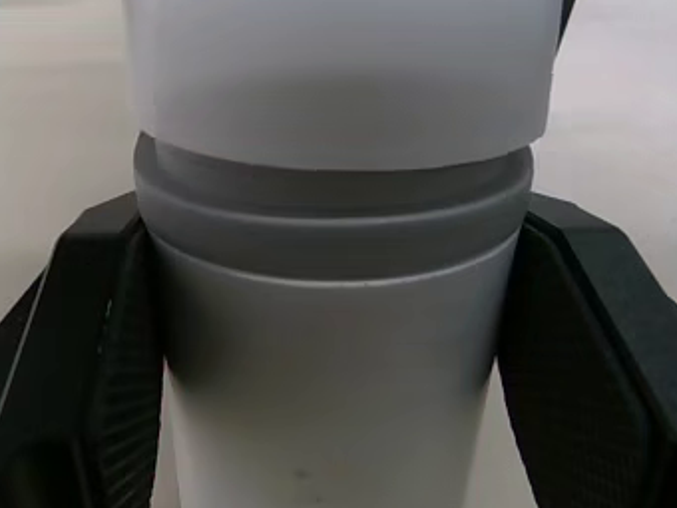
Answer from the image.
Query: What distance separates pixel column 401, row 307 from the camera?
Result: I'd say 7.4 cm.
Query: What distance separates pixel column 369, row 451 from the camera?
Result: I'd say 8.5 cm.
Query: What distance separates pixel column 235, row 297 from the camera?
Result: I'd say 7.4 cm.
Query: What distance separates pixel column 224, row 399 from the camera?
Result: I'd say 8.4 cm.
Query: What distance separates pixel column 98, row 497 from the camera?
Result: I'd say 6.3 cm.
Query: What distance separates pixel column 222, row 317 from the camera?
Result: I'd say 7.6 cm.
